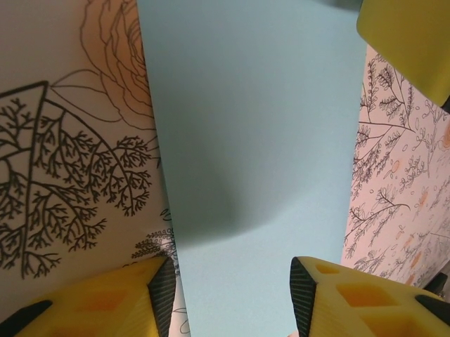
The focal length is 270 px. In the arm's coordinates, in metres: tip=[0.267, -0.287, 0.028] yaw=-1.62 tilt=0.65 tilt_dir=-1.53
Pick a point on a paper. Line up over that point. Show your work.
Paper: at (253, 140)
Where the gripper would land: (211, 249)
Gap right in the picture ≈ 0.019 m
Gap up in the picture ≈ 0.039 m
Picture right, in the arm's axes = (cos(yaw), sin(yaw)) = (cos(-1.62), sin(-1.62)) = (-0.049, -0.999)
Picture up, in the arm's axes = (-sin(yaw), cos(yaw)) = (0.999, -0.049)
Move = gap right × picture right + gap up × picture up = 0.019 × (-0.049, -0.999) + 0.039 × (0.999, -0.049) = (0.038, -0.021) m
Target = tip + move = (0.267, -0.287) + (0.038, -0.021) = (0.305, -0.308) m
Length of the move = √(0.038² + (-0.021)²) = 0.043 m
Lined up before moving (within 0.02 m)? 0.043 ≥ 0.02, so no
